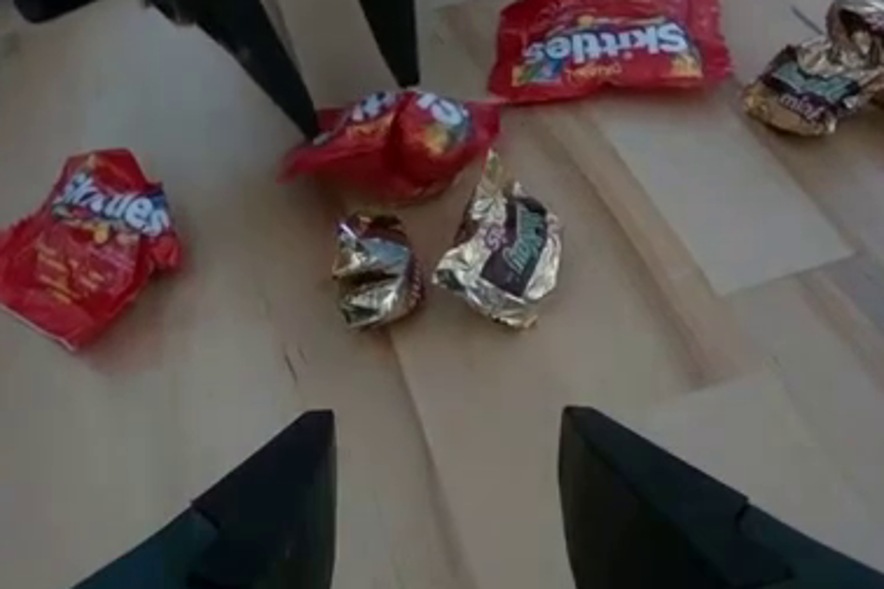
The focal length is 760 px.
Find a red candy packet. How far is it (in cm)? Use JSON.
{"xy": [61, 269], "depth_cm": 25.4}
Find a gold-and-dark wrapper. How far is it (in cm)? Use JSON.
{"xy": [499, 267], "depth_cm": 21.3}
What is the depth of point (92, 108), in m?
0.32
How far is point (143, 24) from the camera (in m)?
0.36
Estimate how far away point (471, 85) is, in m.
0.29
